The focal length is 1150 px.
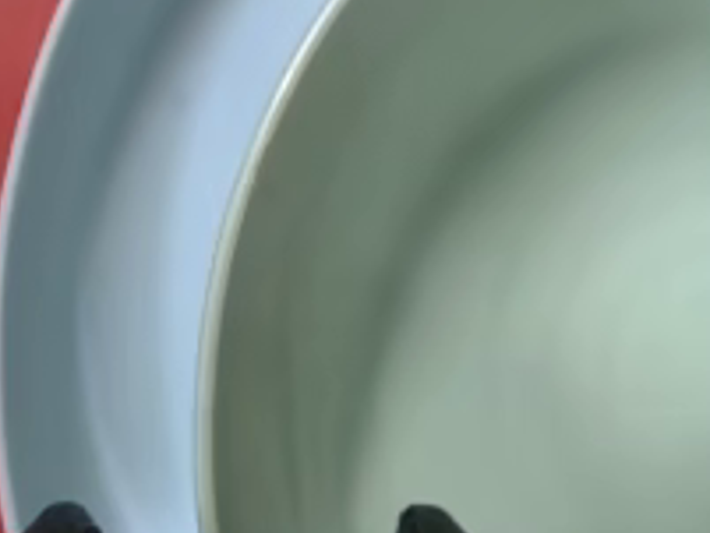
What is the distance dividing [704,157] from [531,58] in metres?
0.03

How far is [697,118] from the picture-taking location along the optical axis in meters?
0.14

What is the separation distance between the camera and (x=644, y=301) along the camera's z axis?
0.14m

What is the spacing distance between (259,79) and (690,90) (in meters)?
0.05

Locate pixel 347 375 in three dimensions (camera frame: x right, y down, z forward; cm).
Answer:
(-0.1, 1.2, 13.4)

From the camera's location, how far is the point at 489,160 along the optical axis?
136mm

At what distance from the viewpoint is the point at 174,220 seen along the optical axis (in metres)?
0.14

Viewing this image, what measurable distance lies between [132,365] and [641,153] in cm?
6.5

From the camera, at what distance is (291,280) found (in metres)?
0.12

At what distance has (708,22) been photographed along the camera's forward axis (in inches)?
5.29

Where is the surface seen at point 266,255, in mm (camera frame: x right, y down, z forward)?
(-9, -1, 114)

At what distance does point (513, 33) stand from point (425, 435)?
0.157ft

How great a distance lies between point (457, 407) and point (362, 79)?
4.4 centimetres

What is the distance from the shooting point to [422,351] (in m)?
0.14

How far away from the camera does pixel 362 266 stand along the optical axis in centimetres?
13.2

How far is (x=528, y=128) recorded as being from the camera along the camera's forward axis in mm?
137

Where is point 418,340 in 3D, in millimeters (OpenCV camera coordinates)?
(7, 8, 139)
